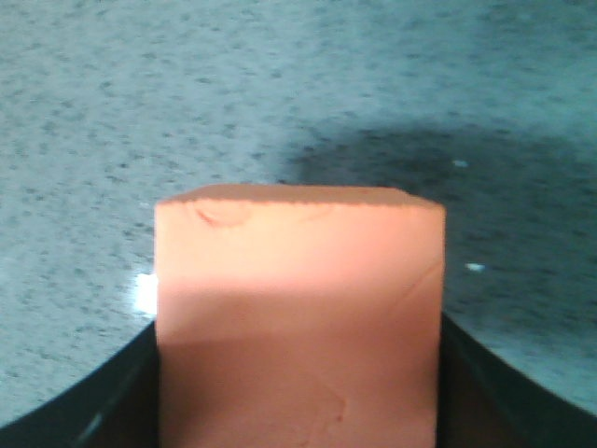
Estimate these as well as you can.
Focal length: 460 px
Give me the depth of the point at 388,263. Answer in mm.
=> 82 mm.
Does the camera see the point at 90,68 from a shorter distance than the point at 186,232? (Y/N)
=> N.
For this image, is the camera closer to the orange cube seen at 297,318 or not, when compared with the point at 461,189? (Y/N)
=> Y.
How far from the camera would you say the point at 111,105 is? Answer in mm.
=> 184 mm.
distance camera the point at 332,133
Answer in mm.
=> 168 mm.
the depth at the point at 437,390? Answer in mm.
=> 75 mm.
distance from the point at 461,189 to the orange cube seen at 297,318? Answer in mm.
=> 99 mm.
